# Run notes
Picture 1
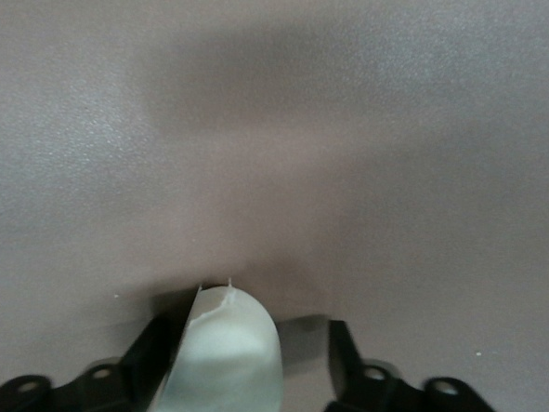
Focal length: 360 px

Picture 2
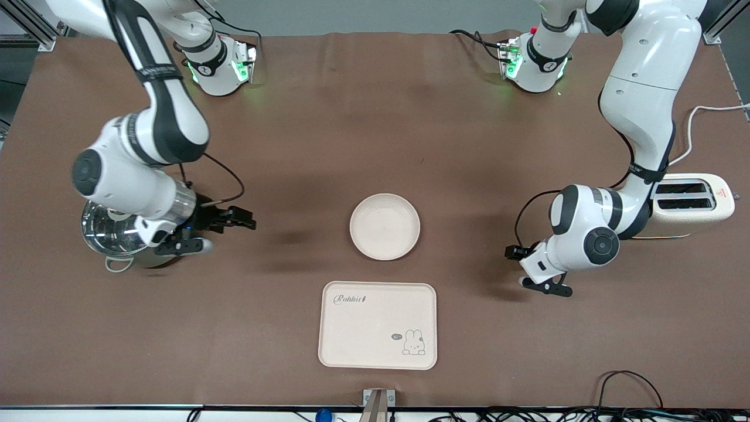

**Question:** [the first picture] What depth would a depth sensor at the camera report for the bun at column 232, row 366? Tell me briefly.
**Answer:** 11.4 cm.

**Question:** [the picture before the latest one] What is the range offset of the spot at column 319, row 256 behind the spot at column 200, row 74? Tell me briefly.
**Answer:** I'd say 2.2 cm.

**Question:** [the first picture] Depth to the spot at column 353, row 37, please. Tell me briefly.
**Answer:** Approximately 12.5 cm.

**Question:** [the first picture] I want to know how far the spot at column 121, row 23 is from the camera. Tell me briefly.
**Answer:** 11.7 cm or so.

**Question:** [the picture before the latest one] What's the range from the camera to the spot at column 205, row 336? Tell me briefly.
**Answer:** That's 11.5 cm.

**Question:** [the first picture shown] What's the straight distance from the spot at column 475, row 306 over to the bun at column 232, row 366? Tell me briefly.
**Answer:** That's roughly 11.2 cm.

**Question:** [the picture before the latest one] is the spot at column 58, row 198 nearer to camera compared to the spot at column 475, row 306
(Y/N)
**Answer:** Y

